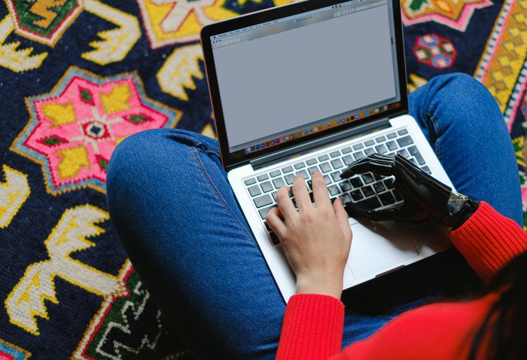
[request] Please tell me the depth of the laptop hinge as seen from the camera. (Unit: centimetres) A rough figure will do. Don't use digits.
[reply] One hundred four centimetres.
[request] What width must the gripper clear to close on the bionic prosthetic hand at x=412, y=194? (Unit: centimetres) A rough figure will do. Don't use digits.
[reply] Eight centimetres.
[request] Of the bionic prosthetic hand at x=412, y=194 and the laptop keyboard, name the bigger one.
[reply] The laptop keyboard.
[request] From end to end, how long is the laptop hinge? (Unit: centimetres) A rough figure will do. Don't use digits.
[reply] Twenty-three centimetres.
